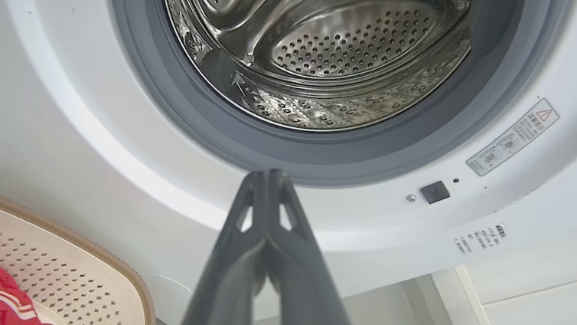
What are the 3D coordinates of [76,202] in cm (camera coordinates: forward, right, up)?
(42.0, -24.3, -4.6)

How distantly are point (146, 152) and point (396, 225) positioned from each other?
27.4cm

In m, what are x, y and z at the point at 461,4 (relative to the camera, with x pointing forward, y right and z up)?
(0.622, 0.284, 0.260)

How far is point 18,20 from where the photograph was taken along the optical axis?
29.7 cm

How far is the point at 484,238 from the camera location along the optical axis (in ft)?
1.25

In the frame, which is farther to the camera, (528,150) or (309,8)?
(309,8)

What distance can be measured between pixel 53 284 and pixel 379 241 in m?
0.38

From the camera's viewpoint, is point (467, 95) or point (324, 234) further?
point (324, 234)

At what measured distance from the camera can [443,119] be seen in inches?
13.19

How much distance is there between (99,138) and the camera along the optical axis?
36.9 cm

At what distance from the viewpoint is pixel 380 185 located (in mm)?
384

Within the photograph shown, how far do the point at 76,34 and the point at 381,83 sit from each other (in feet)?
1.75

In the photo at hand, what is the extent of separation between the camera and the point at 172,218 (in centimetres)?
41.4

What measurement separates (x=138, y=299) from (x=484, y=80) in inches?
16.56

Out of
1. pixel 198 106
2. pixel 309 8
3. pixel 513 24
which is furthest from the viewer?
pixel 309 8

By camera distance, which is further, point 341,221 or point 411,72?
point 411,72

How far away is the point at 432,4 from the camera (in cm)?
63.1

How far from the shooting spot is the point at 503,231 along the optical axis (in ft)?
1.23

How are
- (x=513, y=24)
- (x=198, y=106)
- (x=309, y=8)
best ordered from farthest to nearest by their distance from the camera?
(x=309, y=8) → (x=198, y=106) → (x=513, y=24)

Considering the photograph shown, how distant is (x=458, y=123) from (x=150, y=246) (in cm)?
36.4

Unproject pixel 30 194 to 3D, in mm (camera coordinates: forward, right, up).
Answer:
(422, -300, -37)

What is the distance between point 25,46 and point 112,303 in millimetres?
303

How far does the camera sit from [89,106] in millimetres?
359
